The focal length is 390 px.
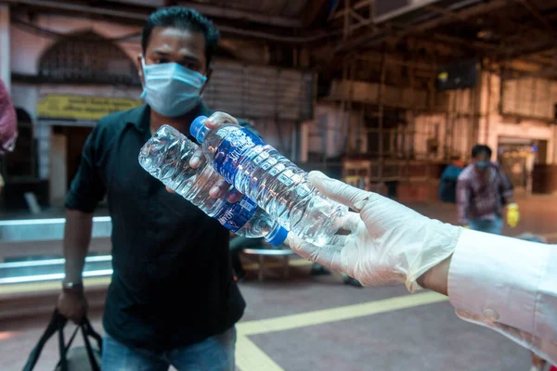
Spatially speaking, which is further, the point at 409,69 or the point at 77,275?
the point at 409,69

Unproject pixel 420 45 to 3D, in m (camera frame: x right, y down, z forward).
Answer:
(5.52, -5.44, 15.30)

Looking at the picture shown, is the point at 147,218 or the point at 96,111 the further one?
the point at 96,111

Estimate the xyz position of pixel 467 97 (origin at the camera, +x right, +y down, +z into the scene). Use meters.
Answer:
(8.09, -3.76, 16.81)

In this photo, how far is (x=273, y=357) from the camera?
10.1 ft

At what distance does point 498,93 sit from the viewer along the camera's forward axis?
55.5 feet

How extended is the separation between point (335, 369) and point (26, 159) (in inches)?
381

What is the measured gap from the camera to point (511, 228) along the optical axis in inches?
365

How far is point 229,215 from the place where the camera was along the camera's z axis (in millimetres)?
1232

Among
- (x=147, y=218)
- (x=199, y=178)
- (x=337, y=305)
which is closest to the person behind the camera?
(x=147, y=218)

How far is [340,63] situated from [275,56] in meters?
2.14

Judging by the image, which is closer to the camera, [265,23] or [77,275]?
[77,275]

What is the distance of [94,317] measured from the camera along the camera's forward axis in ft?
12.4

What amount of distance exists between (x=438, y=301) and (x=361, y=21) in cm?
833

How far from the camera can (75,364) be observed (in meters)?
1.91

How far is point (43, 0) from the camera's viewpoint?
358 inches

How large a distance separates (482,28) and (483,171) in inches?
458

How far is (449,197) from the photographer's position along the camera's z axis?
18.7ft

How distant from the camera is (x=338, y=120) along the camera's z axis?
46.0 feet

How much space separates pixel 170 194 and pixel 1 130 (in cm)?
161

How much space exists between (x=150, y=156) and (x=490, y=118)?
18.1 metres

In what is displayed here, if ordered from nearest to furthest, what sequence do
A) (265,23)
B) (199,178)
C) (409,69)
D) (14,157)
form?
(199,178)
(14,157)
(265,23)
(409,69)

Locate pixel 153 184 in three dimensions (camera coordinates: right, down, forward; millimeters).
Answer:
(-467, -5, 1470)
